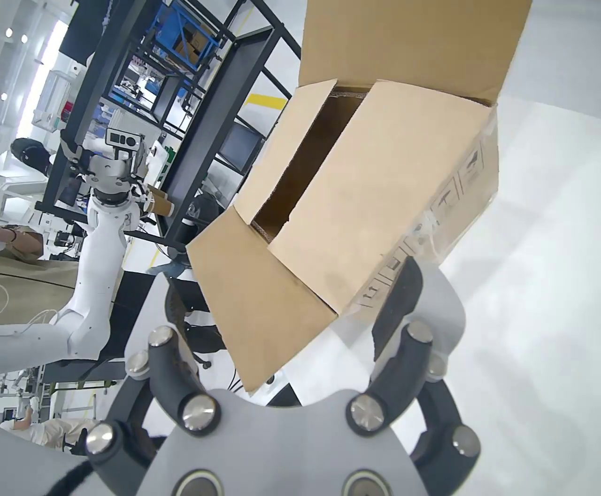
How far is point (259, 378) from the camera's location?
8.94 inches

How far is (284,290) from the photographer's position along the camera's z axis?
27.2 centimetres

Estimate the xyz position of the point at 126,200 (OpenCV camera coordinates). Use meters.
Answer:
(-0.368, -0.100, 0.484)

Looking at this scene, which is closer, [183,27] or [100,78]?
[100,78]

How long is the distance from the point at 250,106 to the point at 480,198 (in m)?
2.317

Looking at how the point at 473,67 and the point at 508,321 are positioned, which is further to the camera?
the point at 508,321

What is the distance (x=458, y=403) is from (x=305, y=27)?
567 millimetres

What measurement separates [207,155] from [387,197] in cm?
67.1

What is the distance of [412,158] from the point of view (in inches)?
8.29

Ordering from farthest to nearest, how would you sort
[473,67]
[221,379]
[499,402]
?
[221,379]
[499,402]
[473,67]

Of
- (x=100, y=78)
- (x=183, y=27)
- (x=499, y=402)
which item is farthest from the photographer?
(x=183, y=27)

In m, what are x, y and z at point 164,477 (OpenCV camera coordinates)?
(-0.028, 0.050, 0.045)

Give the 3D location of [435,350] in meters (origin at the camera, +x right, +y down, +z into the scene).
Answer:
(0.048, 0.036, 0.075)

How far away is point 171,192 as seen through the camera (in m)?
0.872

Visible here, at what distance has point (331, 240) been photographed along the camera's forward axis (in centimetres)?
25.2

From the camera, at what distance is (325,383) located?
388 mm

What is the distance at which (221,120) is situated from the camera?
2.360ft

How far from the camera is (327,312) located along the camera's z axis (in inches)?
9.28

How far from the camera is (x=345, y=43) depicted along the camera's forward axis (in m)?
0.276

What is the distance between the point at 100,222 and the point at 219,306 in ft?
1.294

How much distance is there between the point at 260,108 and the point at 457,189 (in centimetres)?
216.0

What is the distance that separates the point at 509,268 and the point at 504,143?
7.05 inches

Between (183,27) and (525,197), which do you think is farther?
(183,27)
